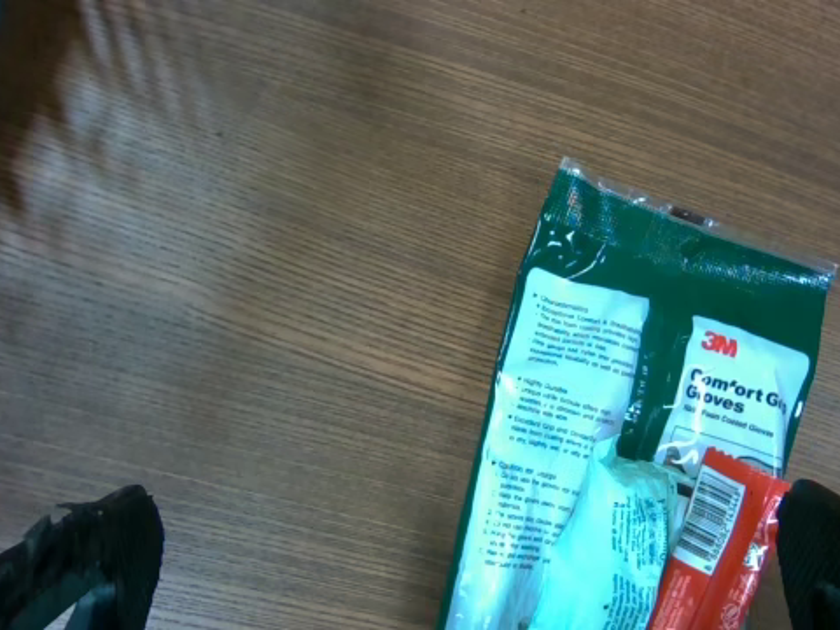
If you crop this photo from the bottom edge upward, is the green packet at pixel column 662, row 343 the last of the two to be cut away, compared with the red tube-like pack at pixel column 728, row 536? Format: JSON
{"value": "yes"}
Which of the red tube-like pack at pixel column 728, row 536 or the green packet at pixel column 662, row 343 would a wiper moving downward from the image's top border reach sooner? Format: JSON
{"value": "the green packet"}
